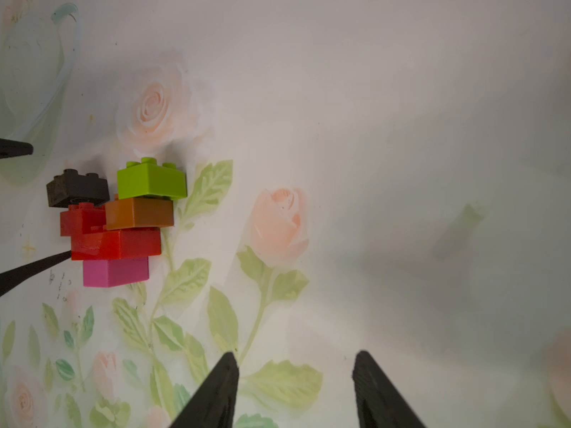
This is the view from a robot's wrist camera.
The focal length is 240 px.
**To push the black lego brick at (71,188) off the farther of the photo's left and right edges, which side of it do I poke, right or left?**
left

**If you pan a magnifier downward starting at the photo's top edge, which of the black lego brick at (71,188) or the pink brick at (105,274) does it pass over first?**
the black lego brick

**If a grasp were aimed at the exact centre of this view, on which side of the gripper would the black lego brick at (71,188) be, left or right?**
left

**If the photo were read like a map with north at the top, which of the black lego brick at (71,188) or the pink brick at (105,274) would be further south?**
the pink brick

